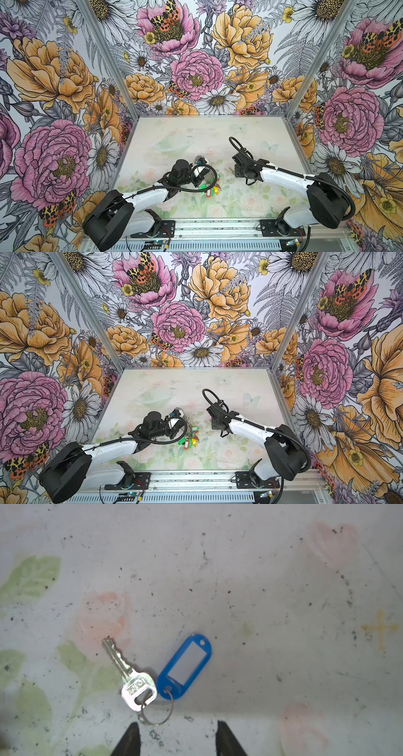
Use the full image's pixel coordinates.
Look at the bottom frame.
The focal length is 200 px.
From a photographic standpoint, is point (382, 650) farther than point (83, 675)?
Yes

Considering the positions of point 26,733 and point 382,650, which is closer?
point 26,733

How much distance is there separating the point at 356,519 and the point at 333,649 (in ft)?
0.30

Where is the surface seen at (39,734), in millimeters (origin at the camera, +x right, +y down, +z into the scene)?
(-117, 70, 131)

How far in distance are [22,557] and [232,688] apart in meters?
0.18

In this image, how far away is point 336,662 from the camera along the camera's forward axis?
0.506ft

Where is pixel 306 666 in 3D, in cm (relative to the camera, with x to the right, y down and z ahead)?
(7.4, 2.4, 15.2)

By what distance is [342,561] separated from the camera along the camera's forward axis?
0.507 feet

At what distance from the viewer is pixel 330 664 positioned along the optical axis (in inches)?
6.06

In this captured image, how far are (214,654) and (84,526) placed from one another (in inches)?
5.17

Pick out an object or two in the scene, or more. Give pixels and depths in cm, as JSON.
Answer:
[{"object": "keys", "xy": [138, 689], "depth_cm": 13.8}]

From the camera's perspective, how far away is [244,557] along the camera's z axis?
0.15 m

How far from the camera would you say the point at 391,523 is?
15.8 cm

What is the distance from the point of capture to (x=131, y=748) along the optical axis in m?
0.07

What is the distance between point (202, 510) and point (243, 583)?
5.9 cm

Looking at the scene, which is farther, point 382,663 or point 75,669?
point 382,663

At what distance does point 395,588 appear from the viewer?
159 millimetres
